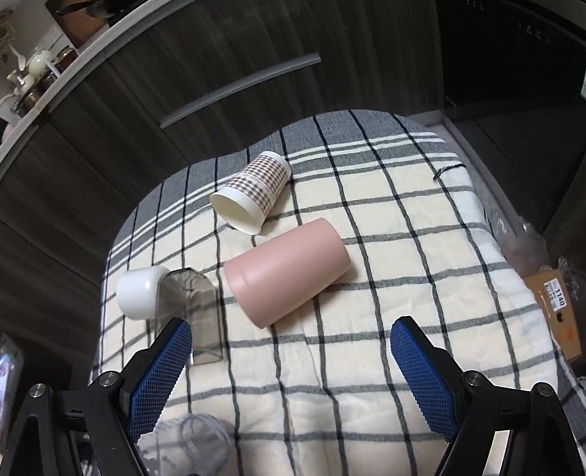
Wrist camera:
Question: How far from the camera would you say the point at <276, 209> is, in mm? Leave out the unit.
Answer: 365

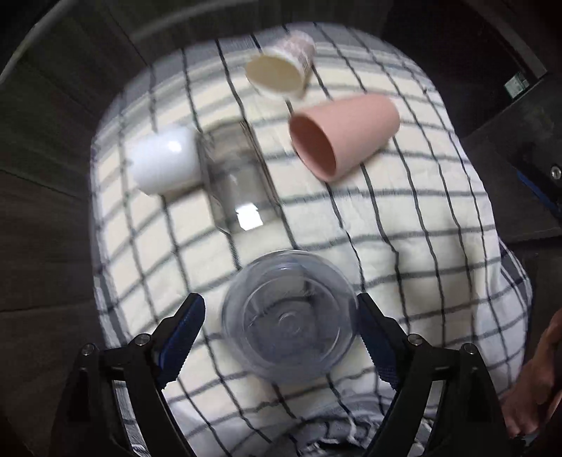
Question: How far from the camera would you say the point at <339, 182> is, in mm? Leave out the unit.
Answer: 221

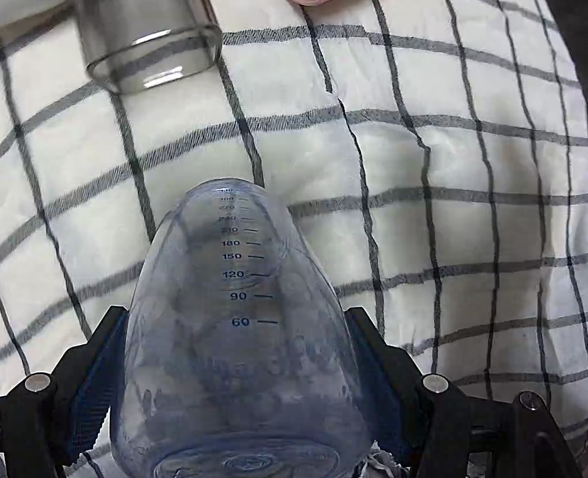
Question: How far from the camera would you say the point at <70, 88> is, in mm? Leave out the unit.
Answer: 153

